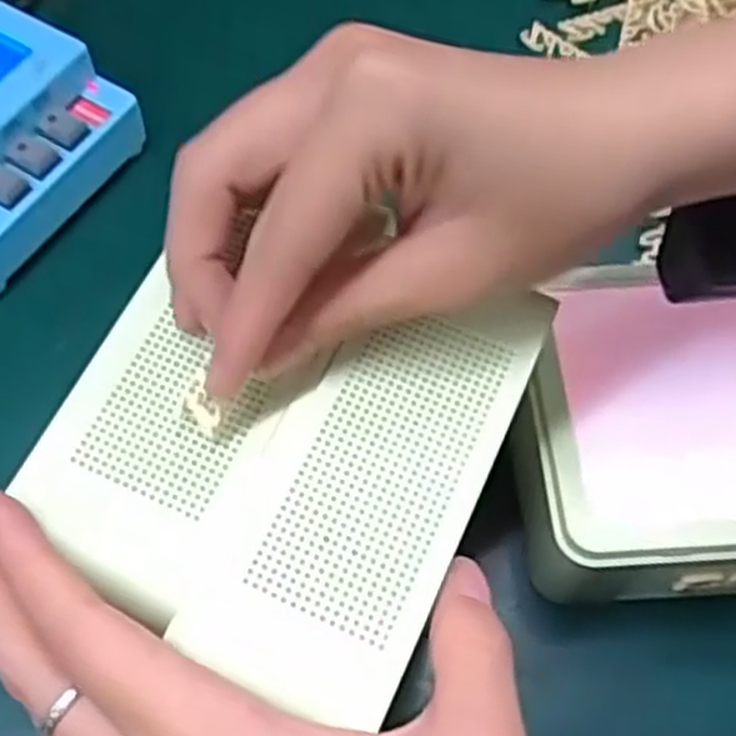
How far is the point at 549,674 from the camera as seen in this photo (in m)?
0.32

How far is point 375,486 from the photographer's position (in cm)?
23.9

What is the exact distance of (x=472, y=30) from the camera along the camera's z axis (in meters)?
0.47

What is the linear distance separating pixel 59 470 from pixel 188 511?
3.4cm

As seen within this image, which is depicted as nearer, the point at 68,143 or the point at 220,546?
the point at 220,546

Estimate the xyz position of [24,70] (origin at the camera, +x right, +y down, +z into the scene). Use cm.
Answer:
(-13.8, -12.0, 38.0)

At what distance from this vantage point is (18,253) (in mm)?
375

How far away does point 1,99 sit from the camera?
0.37 m

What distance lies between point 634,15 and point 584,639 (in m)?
0.29

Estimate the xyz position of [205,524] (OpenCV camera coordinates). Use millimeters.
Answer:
(-40, 39, 232)

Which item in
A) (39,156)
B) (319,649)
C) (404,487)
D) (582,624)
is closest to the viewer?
(319,649)

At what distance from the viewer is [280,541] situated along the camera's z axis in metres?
0.23

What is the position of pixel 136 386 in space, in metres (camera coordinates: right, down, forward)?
(-0.059, 0.005, 0.240)

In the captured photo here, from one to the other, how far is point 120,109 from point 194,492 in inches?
8.58

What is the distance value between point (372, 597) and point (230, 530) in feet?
0.13

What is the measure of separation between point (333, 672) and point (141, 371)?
0.292 feet

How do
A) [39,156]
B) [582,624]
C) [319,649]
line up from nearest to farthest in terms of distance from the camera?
[319,649] < [582,624] < [39,156]

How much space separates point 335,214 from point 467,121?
0.03 m

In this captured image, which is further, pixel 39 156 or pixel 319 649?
pixel 39 156

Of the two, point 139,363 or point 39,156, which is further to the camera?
point 39,156

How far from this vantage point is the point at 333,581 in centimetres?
22.6

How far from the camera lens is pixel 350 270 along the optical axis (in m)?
0.23

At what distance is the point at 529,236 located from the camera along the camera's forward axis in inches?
8.62
